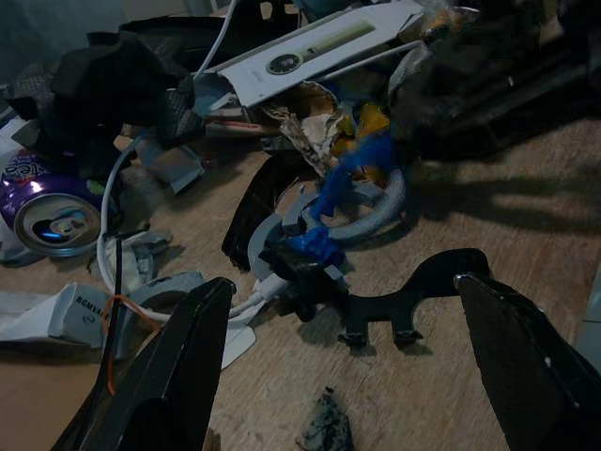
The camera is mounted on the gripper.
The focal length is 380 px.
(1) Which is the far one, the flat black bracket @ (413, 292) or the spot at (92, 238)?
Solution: the spot at (92, 238)
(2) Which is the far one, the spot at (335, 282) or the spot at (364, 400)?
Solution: the spot at (335, 282)
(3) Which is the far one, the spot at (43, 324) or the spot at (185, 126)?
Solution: the spot at (185, 126)
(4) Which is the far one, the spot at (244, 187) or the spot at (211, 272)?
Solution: the spot at (244, 187)
